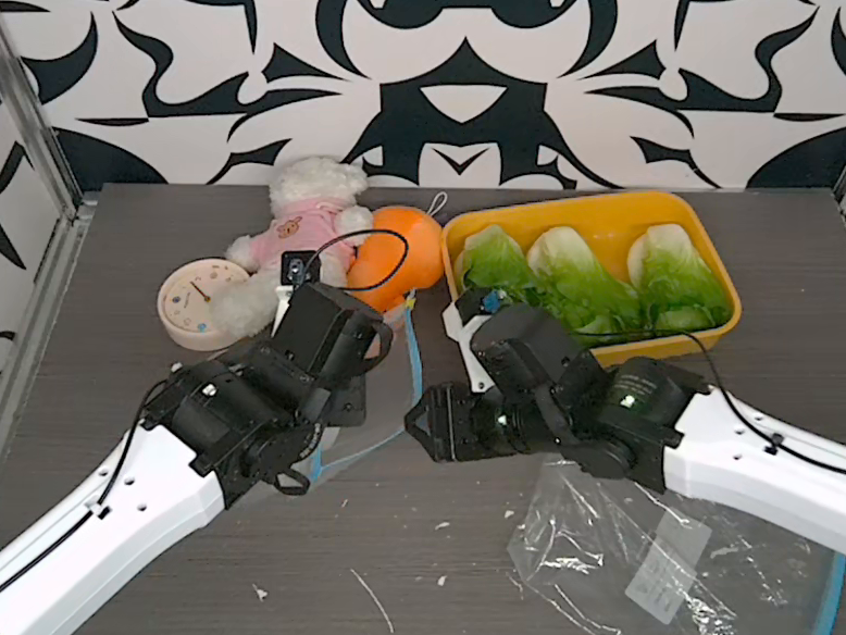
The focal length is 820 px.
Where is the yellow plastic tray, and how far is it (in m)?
(632, 268), 1.082 m
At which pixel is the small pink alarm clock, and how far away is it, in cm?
(186, 315), 105.1 cm
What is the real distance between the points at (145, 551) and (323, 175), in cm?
71.7
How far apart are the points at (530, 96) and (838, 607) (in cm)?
72.4
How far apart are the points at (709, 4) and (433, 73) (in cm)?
36.4
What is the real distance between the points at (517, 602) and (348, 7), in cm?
73.2
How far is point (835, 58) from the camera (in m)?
1.118
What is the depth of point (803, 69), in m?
1.129
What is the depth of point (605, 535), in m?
0.879
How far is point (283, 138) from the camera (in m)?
1.199
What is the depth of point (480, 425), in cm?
67.8
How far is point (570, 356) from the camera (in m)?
0.598
